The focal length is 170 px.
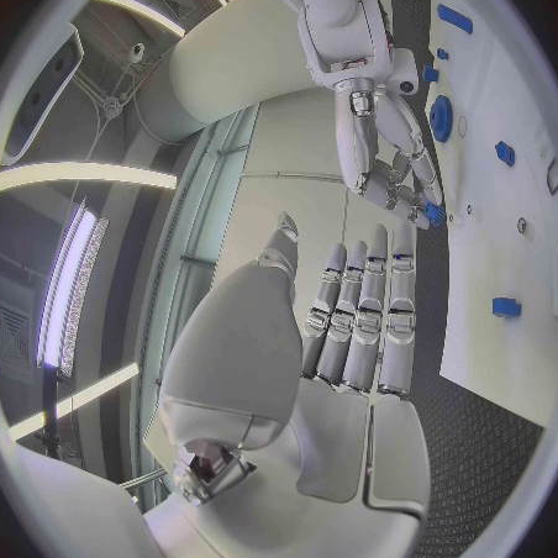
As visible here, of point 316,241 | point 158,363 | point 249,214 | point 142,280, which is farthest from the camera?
point 158,363

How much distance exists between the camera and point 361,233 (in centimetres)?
79.1

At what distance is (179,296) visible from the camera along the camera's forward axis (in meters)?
1.85

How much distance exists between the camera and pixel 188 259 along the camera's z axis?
1882 millimetres

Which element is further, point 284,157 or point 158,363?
point 158,363

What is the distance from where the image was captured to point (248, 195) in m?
1.10

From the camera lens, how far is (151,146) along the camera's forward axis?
134.5 centimetres

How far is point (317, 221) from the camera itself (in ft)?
2.92

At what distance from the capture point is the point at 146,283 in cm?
132.0

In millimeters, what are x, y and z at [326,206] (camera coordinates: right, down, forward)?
(265, -324, 881)

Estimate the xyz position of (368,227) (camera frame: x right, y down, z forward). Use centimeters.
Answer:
(46.1, -21.3, 77.5)

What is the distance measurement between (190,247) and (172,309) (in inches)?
25.52

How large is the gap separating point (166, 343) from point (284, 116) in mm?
2243

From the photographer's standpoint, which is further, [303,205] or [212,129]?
[212,129]

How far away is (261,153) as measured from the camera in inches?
43.58

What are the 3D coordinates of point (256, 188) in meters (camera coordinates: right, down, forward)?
(-0.158, -0.501, 1.083)

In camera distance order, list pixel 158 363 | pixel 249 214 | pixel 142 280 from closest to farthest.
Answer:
pixel 249 214
pixel 142 280
pixel 158 363

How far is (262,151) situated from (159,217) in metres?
1.14

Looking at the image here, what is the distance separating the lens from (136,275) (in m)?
1.37

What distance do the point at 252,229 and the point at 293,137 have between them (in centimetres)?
60.1

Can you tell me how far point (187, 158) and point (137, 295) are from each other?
125.5 centimetres

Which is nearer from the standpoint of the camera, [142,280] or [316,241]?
[316,241]

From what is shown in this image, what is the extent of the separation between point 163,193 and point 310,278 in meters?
1.67
